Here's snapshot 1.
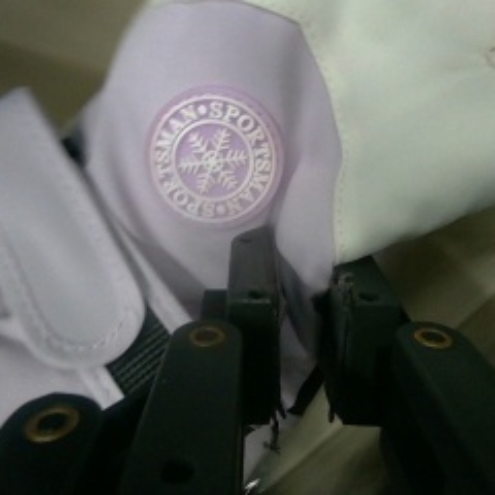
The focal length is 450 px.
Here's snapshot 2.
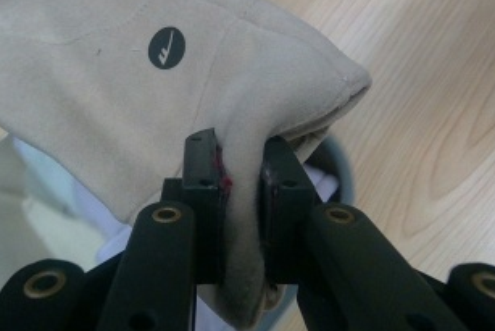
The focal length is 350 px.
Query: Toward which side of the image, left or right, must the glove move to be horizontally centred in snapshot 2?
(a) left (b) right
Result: (b)
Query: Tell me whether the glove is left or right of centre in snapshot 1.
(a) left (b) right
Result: (b)
